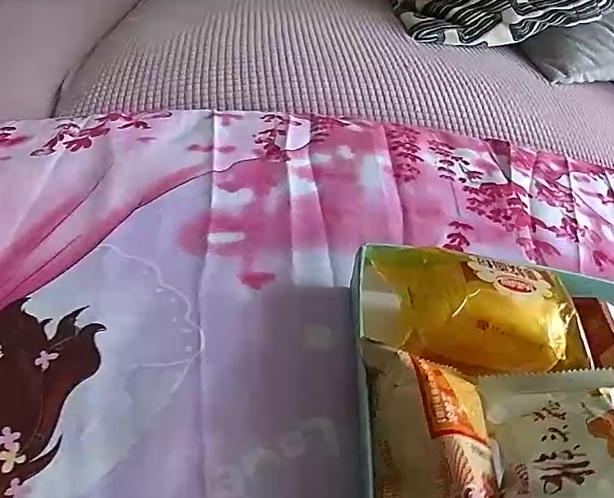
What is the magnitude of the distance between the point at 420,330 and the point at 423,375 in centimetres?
3.1

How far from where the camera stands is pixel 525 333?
0.648ft

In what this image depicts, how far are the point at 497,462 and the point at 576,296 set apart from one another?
0.113 m

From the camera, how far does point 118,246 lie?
0.845ft

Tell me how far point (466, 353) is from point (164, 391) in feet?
0.424

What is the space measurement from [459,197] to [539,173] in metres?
0.106

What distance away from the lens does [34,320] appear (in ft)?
0.708

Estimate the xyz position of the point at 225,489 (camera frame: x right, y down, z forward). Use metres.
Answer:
(-0.029, 0.089, 0.170)

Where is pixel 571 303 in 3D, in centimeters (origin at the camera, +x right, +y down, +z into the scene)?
(12.1, 1.6, 20.7)

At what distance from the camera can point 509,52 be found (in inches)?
21.27

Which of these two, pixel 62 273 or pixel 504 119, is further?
pixel 504 119

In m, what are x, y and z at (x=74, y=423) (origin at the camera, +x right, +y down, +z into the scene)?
(-0.095, 0.069, 0.181)

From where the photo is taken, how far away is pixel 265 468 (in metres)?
0.179

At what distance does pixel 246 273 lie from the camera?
0.251m

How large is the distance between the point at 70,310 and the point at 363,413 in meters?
0.146

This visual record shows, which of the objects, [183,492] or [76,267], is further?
[76,267]

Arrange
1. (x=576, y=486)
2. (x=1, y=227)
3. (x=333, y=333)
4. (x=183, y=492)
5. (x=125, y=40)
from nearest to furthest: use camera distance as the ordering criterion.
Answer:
(x=576, y=486) < (x=183, y=492) < (x=333, y=333) < (x=1, y=227) < (x=125, y=40)

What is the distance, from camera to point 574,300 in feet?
0.757

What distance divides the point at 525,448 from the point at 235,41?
446 mm

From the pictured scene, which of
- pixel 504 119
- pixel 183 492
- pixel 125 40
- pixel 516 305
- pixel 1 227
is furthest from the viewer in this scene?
pixel 125 40

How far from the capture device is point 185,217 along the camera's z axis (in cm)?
27.8

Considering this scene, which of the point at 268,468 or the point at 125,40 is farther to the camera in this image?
the point at 125,40

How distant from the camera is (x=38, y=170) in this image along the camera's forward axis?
0.304 meters
